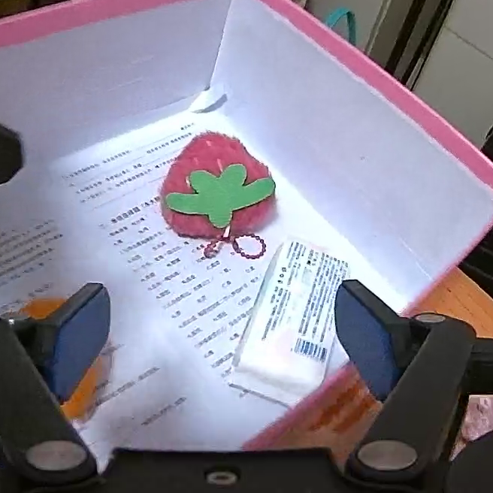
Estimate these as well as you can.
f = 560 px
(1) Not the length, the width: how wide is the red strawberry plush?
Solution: About 6.1 cm.
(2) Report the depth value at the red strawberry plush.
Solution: About 29.8 cm.
